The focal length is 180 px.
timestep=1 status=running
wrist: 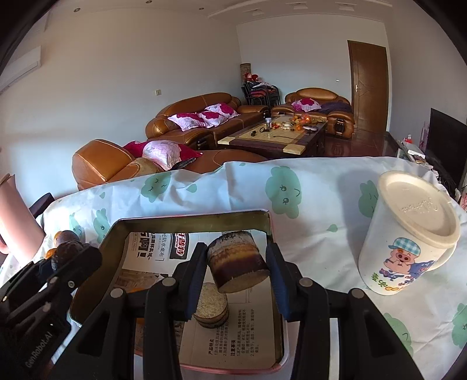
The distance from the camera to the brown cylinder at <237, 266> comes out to 9.5 cm.
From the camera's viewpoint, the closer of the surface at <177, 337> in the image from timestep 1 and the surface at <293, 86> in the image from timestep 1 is the surface at <177, 337> in the image from timestep 1.
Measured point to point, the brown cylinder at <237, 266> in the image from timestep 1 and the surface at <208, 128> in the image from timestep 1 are 237.8 cm apart.
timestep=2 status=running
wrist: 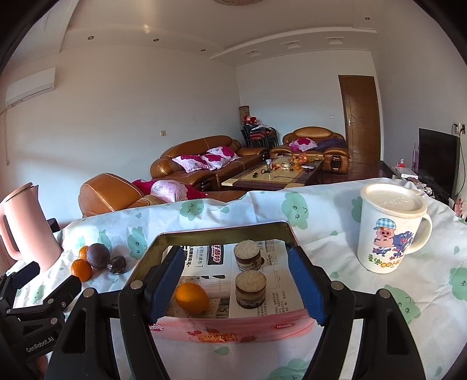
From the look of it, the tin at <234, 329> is 12.0 cm from the camera.
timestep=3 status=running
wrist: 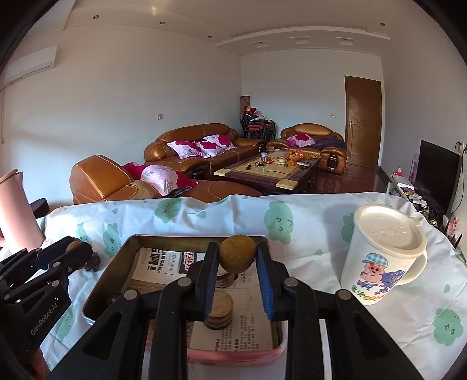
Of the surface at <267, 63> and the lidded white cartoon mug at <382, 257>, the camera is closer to the lidded white cartoon mug at <382, 257>.
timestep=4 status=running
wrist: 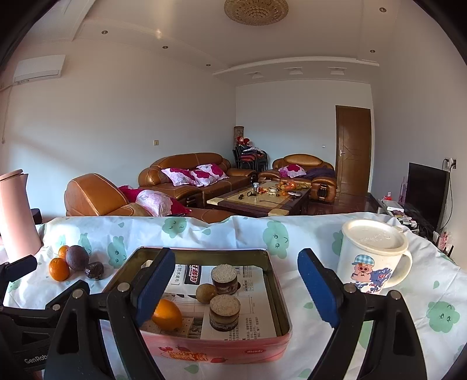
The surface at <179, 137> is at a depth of 302.2 cm.
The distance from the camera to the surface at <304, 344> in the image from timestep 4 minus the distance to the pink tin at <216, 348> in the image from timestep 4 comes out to 2.5 cm.
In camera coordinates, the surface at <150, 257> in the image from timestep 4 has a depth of 25.3 cm.
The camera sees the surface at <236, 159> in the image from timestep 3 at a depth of 275.2 cm.
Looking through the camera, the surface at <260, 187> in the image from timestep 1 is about 21.4 cm away.
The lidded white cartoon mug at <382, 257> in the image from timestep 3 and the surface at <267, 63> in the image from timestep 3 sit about 483.7 cm from each other.
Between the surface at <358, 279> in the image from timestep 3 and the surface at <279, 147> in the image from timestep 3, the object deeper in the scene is the surface at <279, 147> in the image from timestep 3.
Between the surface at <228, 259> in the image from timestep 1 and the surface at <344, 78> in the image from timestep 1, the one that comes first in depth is the surface at <228, 259> in the image from timestep 1.
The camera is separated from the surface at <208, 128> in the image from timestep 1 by 222.1 cm.
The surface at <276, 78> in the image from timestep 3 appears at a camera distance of 349.7 cm.
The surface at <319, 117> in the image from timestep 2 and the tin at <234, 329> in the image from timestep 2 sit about 436.2 cm from each other.
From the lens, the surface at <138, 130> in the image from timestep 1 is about 217.1 cm away.
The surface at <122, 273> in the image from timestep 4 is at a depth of 18.3 cm.
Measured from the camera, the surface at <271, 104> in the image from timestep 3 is 384.5 cm away.
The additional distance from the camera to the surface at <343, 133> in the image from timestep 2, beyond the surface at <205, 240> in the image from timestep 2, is 306.7 cm.
